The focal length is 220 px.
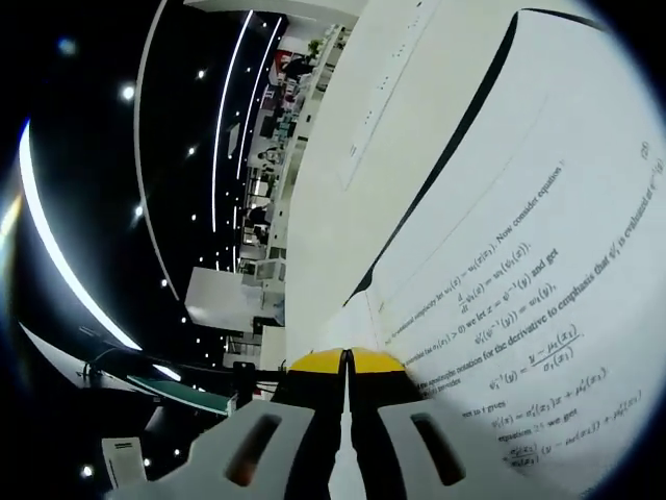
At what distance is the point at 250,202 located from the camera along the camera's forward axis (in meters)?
5.06

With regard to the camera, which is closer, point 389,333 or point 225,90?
point 389,333

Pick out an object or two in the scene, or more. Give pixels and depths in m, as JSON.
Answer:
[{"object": "printed page", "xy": [521, 259], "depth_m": 0.047}]

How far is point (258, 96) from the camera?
467.6 centimetres

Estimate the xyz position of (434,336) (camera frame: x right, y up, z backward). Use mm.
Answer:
(35, -31, -74)

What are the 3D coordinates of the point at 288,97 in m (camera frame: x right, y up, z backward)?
(-1.010, 3.002, -3.336)

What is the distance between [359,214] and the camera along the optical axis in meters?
0.19

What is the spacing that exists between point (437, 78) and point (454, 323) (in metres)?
0.14

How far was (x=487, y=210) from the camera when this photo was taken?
60 mm

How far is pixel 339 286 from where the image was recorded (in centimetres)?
20.8

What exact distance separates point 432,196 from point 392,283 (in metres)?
0.05

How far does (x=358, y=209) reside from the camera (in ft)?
0.63

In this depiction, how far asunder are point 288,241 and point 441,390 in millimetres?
685

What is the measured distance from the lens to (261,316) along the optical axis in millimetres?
3847

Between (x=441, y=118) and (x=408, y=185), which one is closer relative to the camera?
(x=441, y=118)

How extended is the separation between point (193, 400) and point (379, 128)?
536 millimetres

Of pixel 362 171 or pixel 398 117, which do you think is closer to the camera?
pixel 398 117

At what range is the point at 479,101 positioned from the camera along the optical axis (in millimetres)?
65
